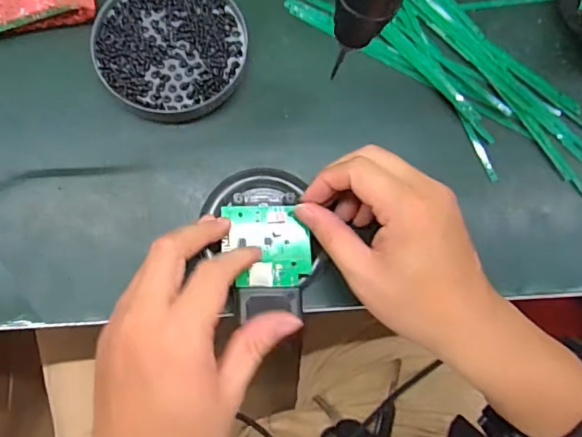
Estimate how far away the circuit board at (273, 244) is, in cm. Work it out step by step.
Edge pixels: (220, 247), (312, 248)
Actual size ≈ 6.1 cm
Apparent size = √((312 − 220)² + (248 − 247)²) = 92 px
Focal length ≈ 500 px
Distance from the camera = focal length × actual size ÷ apparent size = 500 × 6.1 ÷ 92 = 33.2 cm
